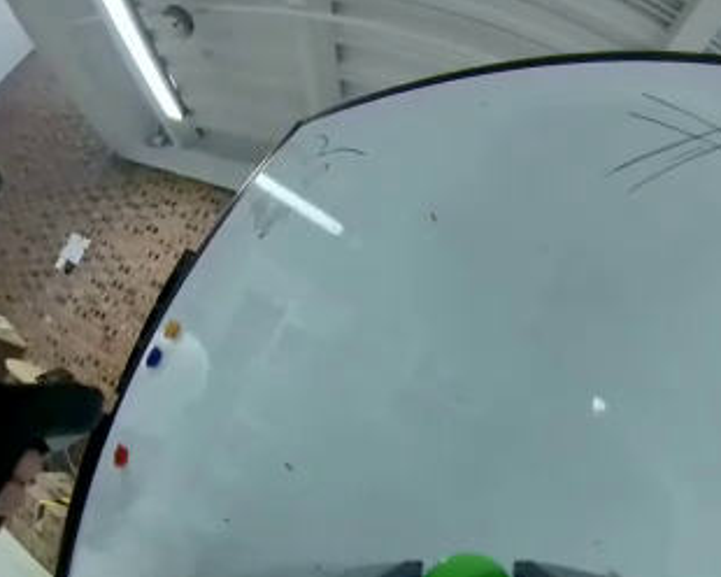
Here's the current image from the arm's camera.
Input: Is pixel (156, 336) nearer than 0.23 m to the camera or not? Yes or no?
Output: No
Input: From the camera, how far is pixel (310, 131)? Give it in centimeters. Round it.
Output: It's 59 cm away.
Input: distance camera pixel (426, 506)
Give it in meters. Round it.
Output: It's 0.15 m away.
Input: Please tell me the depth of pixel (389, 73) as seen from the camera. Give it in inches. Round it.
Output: Its depth is about 72 in.
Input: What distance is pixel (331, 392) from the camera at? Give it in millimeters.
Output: 230 mm.
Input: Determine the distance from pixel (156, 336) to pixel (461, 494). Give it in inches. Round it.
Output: They're about 19 in apart.
